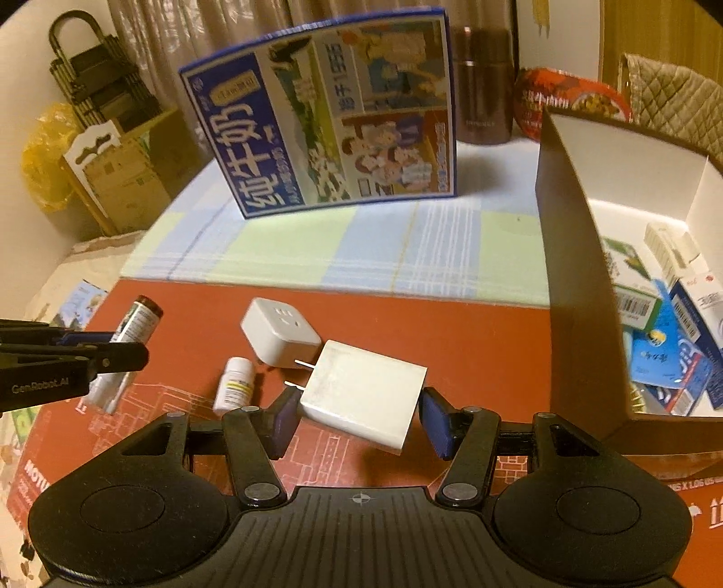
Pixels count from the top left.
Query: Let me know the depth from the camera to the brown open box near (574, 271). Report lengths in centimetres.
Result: 19.1 centimetres
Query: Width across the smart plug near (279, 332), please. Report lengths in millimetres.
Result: 61 millimetres
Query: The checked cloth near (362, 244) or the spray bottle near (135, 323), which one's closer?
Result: the spray bottle
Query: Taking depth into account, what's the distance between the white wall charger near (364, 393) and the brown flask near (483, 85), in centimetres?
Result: 47.6 centimetres
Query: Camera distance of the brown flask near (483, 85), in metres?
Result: 0.386 metres
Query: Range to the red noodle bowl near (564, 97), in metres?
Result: 0.369 metres
